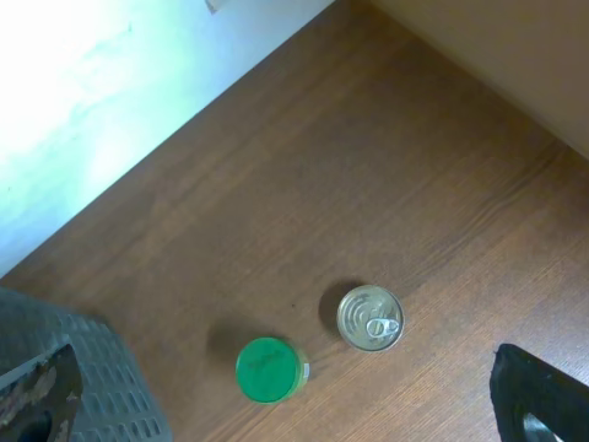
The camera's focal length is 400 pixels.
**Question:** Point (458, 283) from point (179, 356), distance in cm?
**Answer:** That's roughly 37 centimetres.

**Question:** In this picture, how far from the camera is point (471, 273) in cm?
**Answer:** That's 48 centimetres.

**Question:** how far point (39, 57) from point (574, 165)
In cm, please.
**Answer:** Straight line: 64 centimetres.

